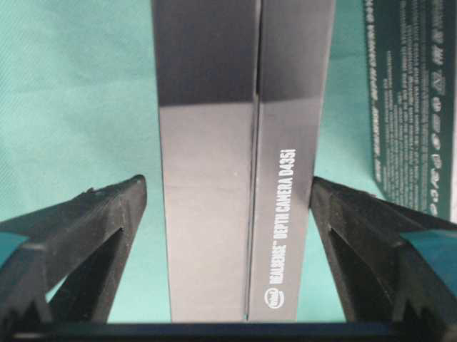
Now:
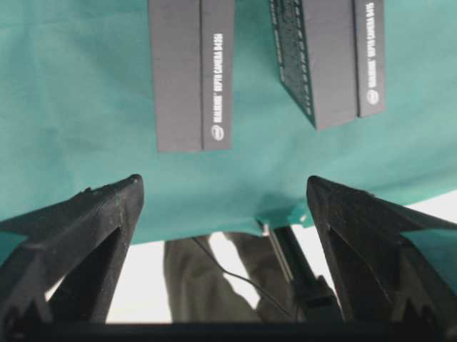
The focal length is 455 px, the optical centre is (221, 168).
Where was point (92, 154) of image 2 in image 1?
hidden
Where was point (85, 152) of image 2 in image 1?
hidden
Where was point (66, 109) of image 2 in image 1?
[56, 200]
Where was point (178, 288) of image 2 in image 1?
out of view
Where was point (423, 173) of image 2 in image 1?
out of view
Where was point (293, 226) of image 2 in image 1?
out of view
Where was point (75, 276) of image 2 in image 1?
on the gripper
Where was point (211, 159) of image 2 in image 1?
hidden
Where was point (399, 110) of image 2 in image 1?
out of view
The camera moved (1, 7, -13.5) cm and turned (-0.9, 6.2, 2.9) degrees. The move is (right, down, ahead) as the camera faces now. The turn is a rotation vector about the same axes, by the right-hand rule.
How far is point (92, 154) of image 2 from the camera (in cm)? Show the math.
Match in image 1: hidden, so can't triangulate
Depth by eye ≈ 40.9 cm
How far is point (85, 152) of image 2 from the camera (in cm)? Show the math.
Match in image 1: hidden, so can't triangulate
Depth by eye ≈ 40.6 cm
